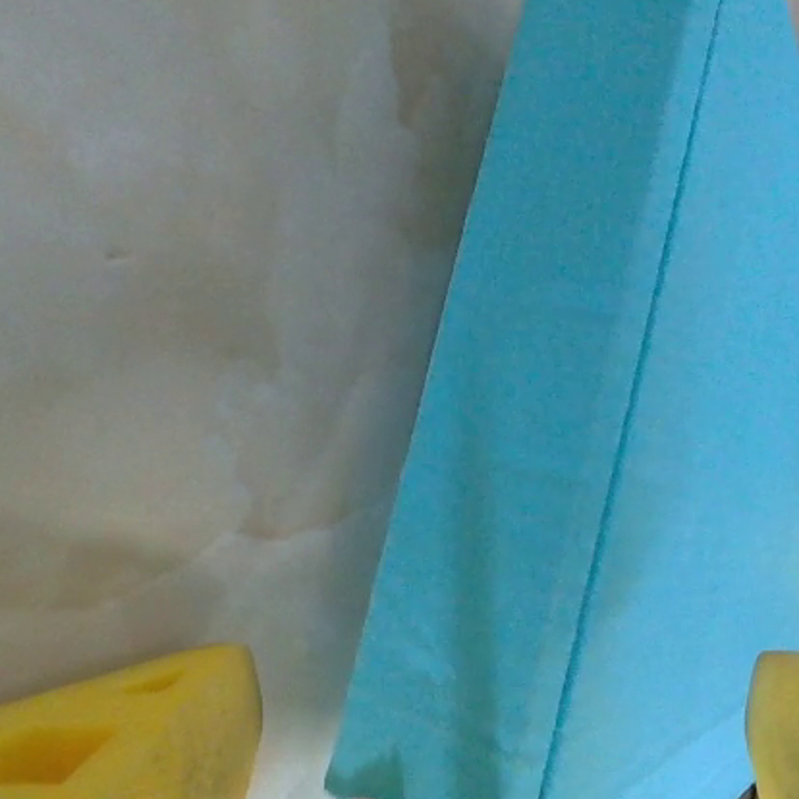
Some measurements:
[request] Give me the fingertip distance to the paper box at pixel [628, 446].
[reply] 34 millimetres.
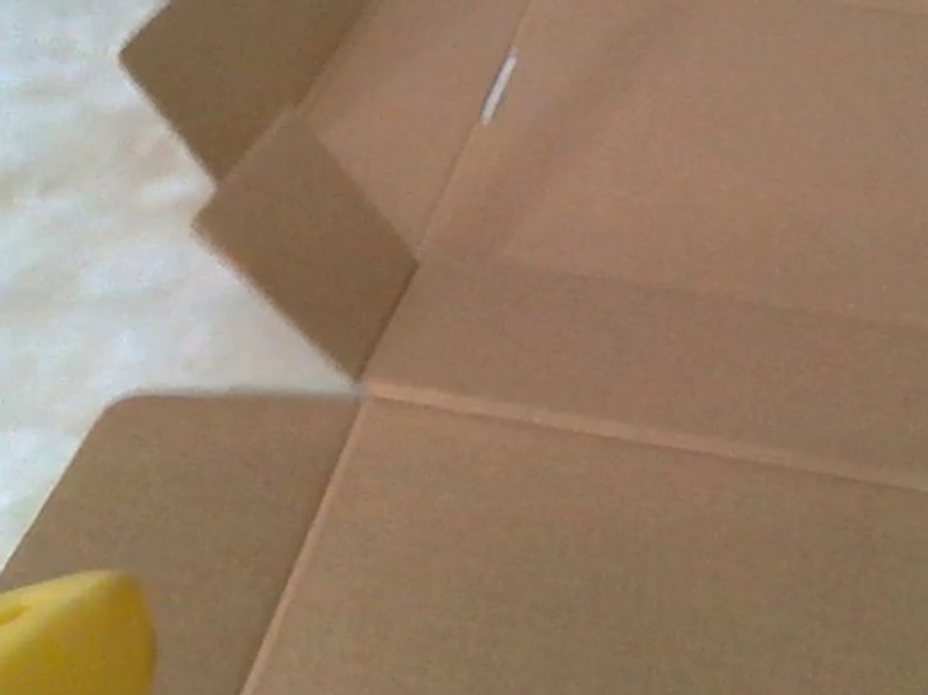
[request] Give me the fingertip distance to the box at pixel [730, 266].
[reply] 156 millimetres.
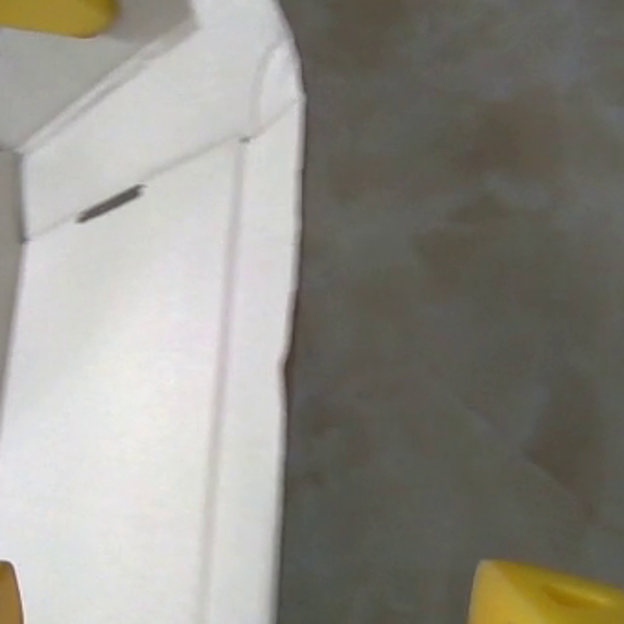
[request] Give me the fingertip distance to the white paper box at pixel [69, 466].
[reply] 124 millimetres.
